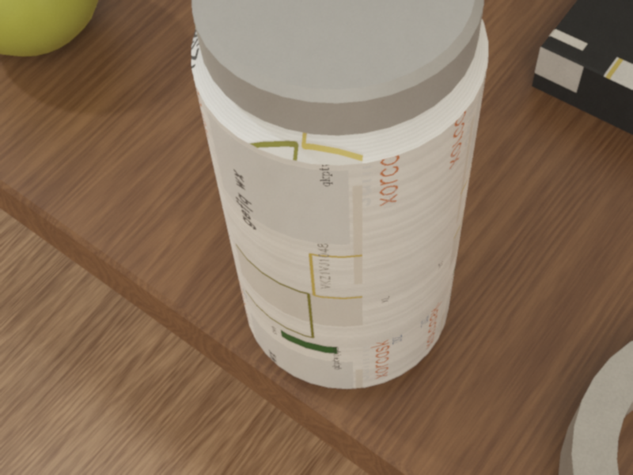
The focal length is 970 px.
Looking through the camera, the spot at pixel x=336, y=108 is about 8.0 inches away.
The spot at pixel x=197, y=130 lies at roughly 15.4 inches from the camera.
The photo places the spot at pixel x=451, y=225 at a depth of 10.5 inches.
The camera is separated from the spot at pixel x=183, y=264 by 14.1 inches.
